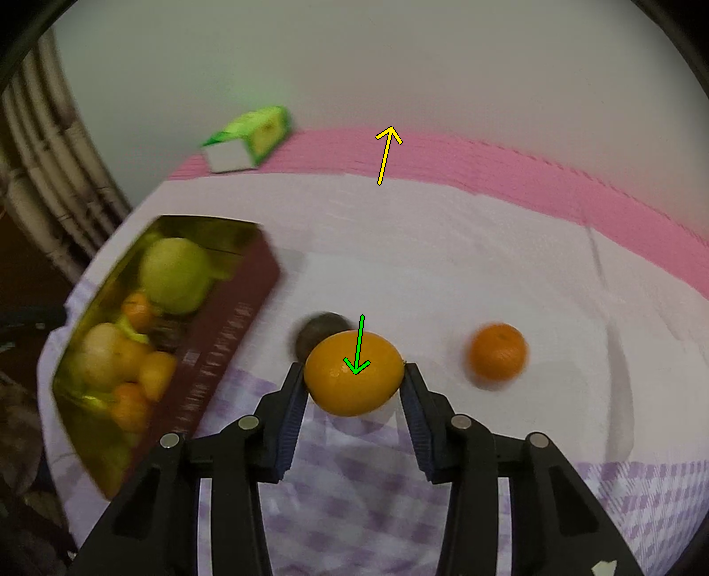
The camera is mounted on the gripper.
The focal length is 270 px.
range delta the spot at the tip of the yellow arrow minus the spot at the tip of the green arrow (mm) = 268
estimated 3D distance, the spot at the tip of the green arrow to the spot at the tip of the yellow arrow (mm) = 402
